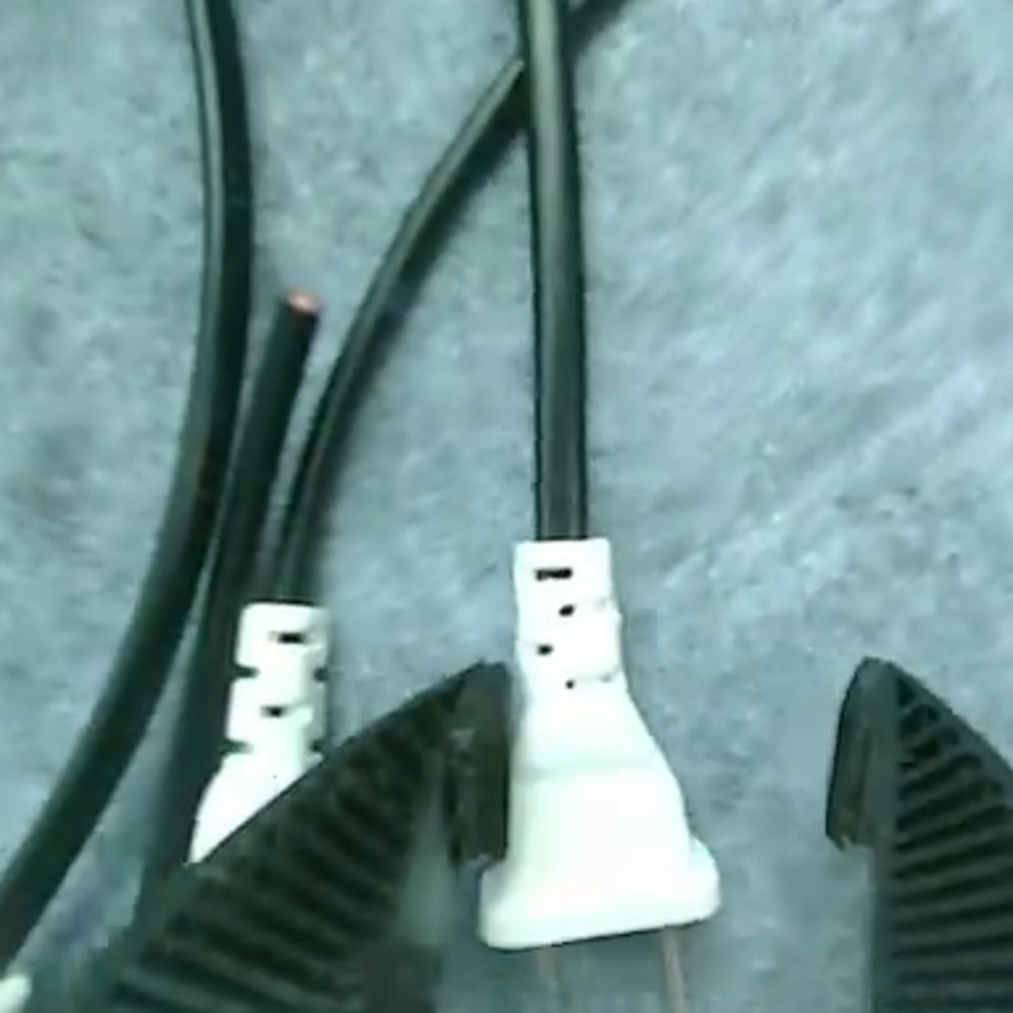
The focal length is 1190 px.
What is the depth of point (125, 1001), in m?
0.082
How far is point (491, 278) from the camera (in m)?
0.127
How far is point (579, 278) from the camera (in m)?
0.125
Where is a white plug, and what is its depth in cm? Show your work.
Position in the image: (605, 853)
Opposite edges: (600, 539), (600, 935)
Apparent span = 935 - 539 = 396 px
Physical span ~ 3.8 cm
Depth = focal length * physical span / apparent span = 1190 * 3.8 / 396 = 11.4 cm
